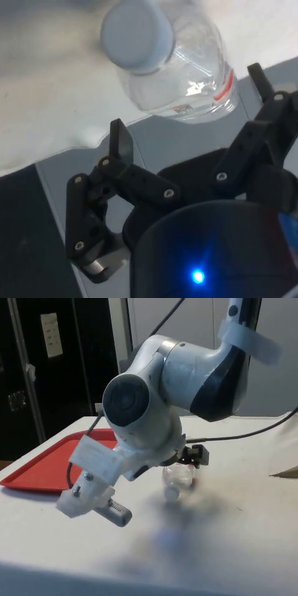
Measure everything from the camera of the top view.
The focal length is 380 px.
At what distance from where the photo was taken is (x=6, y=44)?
189 millimetres

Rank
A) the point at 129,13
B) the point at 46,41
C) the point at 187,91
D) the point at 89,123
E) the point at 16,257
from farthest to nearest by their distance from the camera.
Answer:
the point at 16,257
the point at 89,123
the point at 187,91
the point at 46,41
the point at 129,13

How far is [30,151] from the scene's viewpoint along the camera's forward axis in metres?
0.61

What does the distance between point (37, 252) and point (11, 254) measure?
0.10 metres

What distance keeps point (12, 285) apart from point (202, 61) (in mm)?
1099

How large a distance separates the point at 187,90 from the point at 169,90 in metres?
0.01

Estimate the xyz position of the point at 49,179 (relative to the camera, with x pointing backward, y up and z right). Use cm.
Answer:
(-137.9, -11.3, -36.7)

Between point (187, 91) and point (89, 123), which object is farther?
point (89, 123)

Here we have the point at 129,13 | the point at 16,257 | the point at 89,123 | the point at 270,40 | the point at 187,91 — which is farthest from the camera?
the point at 16,257

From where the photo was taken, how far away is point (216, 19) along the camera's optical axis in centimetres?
27.9

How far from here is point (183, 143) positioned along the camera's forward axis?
4.051 ft

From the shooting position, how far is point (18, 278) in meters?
1.14

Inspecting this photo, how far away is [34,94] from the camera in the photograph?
29.4cm

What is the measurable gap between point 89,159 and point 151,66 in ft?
3.92

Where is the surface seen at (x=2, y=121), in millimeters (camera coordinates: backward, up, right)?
(-340, 25, -133)

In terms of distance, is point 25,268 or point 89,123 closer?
point 89,123

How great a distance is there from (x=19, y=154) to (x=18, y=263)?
69.5 cm

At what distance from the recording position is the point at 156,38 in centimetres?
17.1

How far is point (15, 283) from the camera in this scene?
3.698ft

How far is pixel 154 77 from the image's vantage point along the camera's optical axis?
209 millimetres

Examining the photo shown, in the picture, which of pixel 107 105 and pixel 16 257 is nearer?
pixel 107 105

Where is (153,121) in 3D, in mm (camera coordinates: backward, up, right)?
(-1254, 90, 15)

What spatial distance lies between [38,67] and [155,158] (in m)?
1.01
